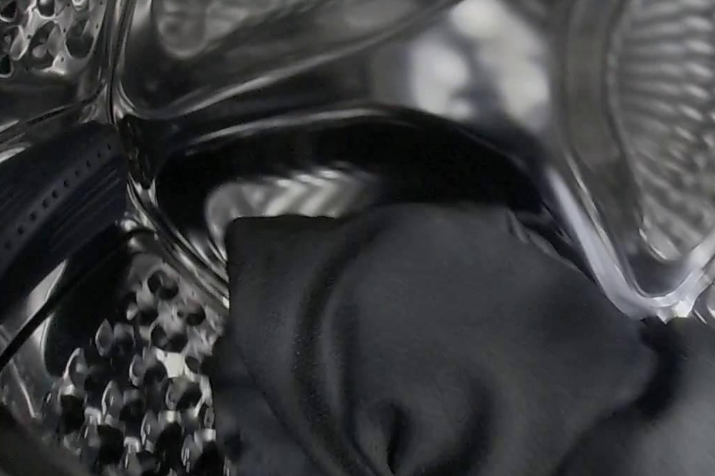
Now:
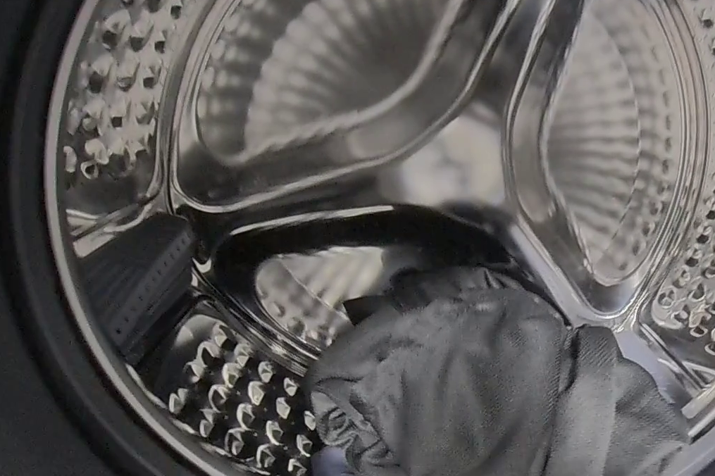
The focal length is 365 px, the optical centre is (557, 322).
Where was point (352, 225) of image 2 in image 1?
[333, 139]
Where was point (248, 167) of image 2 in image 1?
[204, 59]
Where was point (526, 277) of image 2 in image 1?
[561, 237]
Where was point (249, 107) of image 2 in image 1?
out of view
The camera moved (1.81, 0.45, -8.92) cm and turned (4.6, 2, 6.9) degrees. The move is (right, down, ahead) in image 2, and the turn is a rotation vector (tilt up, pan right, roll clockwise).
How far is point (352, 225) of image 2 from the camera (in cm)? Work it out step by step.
In image 1: (333, 139)
Lens distortion: too large to triangulate
Depth ~ 27.2 cm
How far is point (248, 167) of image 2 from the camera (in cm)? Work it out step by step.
In image 1: (204, 59)
Lens distortion: too large to triangulate
Depth ~ 22.2 cm
